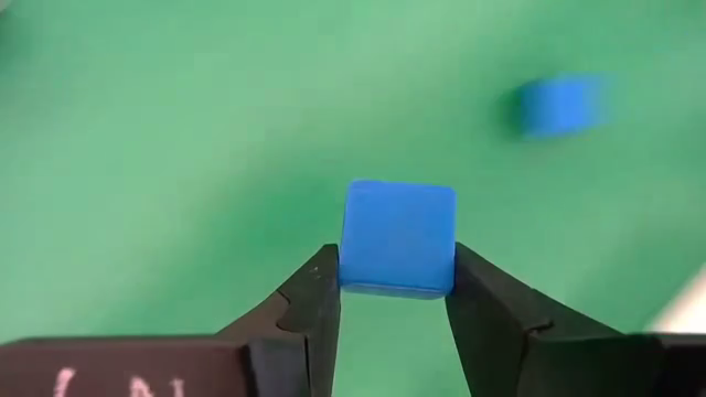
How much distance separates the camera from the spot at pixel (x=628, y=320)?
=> 8.9 inches from the camera.
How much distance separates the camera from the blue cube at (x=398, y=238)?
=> 3.7 inches from the camera.
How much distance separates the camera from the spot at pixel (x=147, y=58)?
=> 6.3 inches from the camera.
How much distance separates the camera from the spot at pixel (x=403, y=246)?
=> 3.7 inches from the camera.
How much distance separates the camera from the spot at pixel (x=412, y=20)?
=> 7.4 inches from the camera.
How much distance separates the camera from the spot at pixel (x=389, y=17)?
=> 7.3 inches from the camera.
